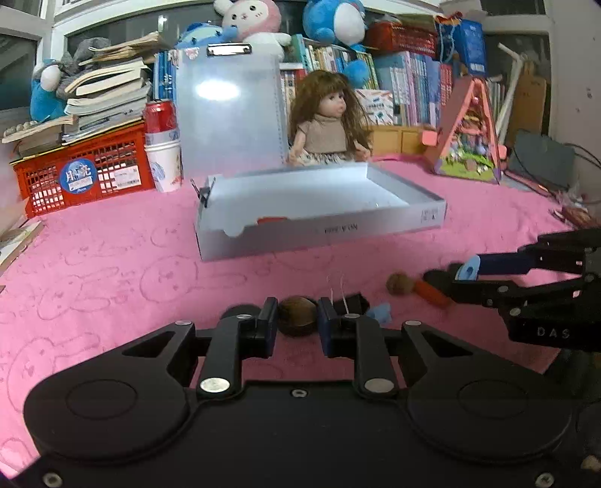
Query: how far is the surface at [238, 55] from the surface at [113, 329] in real life
No need to be exact. Spell it out.
Result: Fifty-seven centimetres.
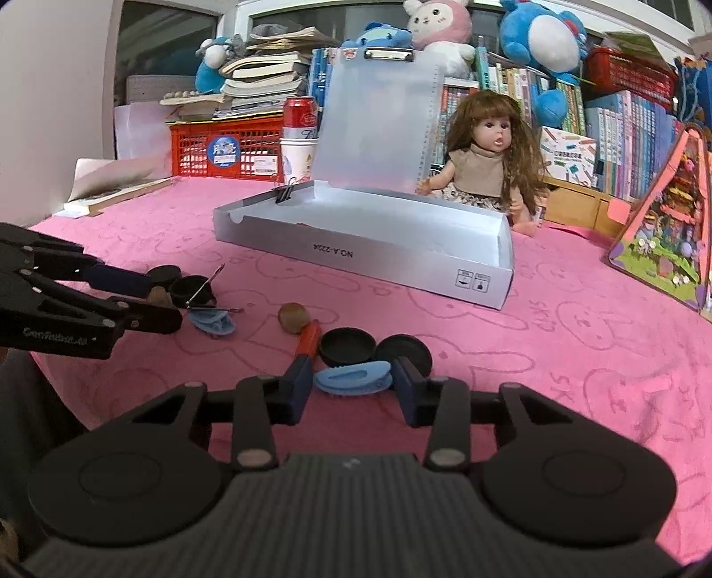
Query: how far is the surface at [572, 62] from the surface at [222, 18] in real life
No need to be exact. Spell it out.
Result: Ninety-nine centimetres.
